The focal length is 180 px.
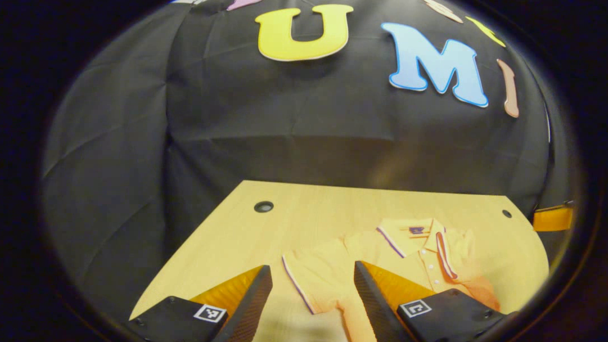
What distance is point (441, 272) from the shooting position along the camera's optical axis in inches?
11.02

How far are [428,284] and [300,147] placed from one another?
69.0 centimetres

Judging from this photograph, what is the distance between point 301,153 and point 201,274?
2.007 feet

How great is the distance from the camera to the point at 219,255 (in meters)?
0.424

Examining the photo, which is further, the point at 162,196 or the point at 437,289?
the point at 162,196

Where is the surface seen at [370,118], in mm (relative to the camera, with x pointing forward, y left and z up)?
(625, -251, 231)

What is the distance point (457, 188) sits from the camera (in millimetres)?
611

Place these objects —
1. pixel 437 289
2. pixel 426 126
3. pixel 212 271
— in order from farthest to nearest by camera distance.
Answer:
pixel 426 126, pixel 212 271, pixel 437 289

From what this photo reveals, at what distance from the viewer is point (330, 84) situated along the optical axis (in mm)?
613

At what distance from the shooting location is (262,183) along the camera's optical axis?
83.1cm

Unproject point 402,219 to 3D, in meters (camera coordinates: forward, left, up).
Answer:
(0.523, -0.336, -0.179)

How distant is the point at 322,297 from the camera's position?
0.960ft

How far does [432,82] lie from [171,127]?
1335 millimetres

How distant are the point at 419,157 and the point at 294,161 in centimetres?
52.8

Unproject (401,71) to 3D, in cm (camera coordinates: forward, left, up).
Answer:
(52.1, -36.9, 45.2)

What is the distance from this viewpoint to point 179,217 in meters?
0.927

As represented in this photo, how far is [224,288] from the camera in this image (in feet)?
0.285

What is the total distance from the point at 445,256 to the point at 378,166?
46.6cm

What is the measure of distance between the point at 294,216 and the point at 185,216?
875mm

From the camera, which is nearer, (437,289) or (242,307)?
(242,307)

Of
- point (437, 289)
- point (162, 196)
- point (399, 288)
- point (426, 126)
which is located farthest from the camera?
point (162, 196)

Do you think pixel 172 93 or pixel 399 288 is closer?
pixel 399 288

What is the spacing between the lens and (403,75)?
52.5cm
